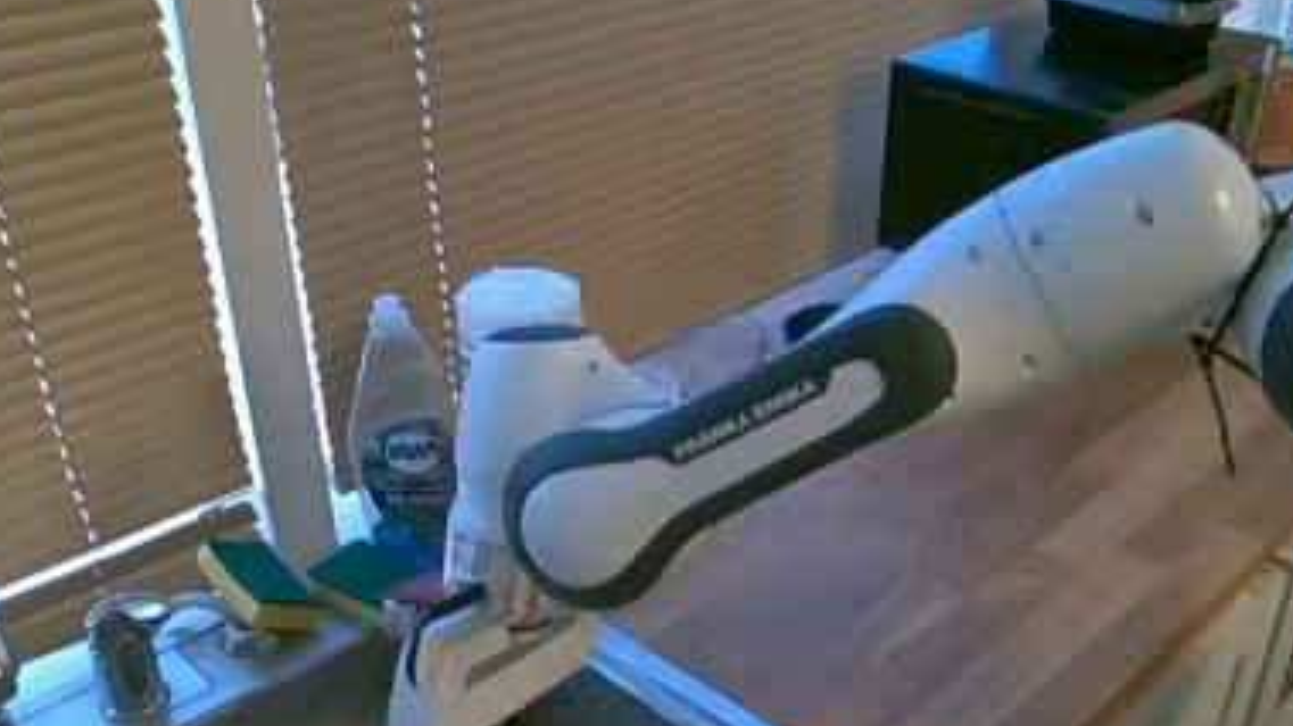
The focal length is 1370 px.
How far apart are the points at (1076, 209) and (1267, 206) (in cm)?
9.7
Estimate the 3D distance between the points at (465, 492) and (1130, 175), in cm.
42.4
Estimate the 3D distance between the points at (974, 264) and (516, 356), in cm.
27.3
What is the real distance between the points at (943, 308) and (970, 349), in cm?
2.5
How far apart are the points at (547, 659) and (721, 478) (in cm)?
26.9
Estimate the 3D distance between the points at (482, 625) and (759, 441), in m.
0.237
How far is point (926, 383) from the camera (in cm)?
69.0
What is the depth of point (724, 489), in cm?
71.3
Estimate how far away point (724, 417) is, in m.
0.707
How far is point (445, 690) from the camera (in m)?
0.815
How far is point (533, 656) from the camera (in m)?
0.906
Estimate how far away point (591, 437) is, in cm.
73.3
